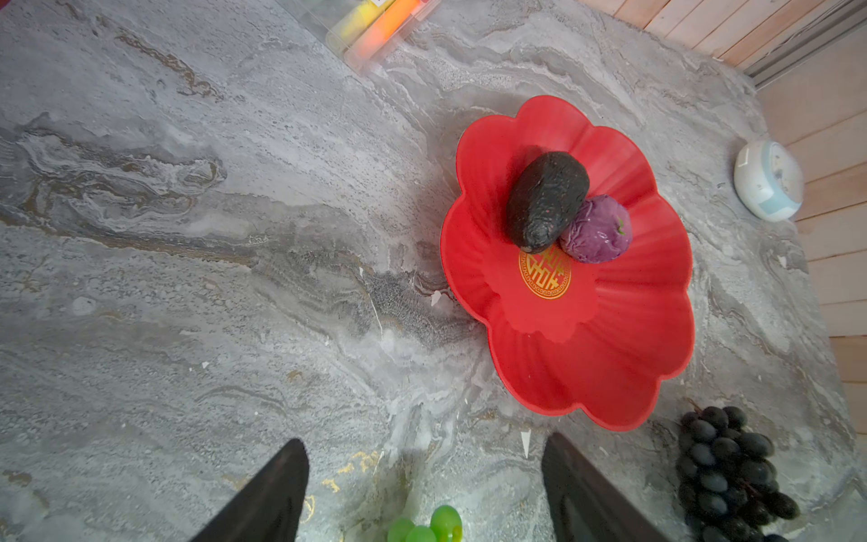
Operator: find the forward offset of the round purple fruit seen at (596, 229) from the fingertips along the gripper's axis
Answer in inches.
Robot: 6.9 inches from the fingertips.
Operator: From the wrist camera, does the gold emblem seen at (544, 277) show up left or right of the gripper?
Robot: right
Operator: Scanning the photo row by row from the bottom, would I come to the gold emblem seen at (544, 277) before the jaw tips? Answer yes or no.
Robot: No.
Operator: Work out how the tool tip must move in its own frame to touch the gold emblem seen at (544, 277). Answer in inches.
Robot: Using the gripper's own axes, the move from the fingertips to the gold emblem seen at (544, 277) is 4.3 inches right, 1.5 inches down and 7.4 inches forward.
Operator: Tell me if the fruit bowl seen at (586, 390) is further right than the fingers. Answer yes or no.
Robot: yes
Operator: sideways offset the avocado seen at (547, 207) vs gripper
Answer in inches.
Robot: Close to 3.7 inches right.
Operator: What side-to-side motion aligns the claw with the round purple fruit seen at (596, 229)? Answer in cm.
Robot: 14.0 centimeters right to line up with the round purple fruit seen at (596, 229).
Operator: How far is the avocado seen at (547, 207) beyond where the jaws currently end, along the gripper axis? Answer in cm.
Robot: 16.8 centimeters ahead.
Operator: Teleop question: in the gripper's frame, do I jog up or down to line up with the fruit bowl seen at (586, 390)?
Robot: In the gripper's frame, the vertical direction toward the fruit bowl seen at (586, 390) is down.
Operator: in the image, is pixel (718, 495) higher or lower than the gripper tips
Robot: Pixel (718, 495) is lower in the image.
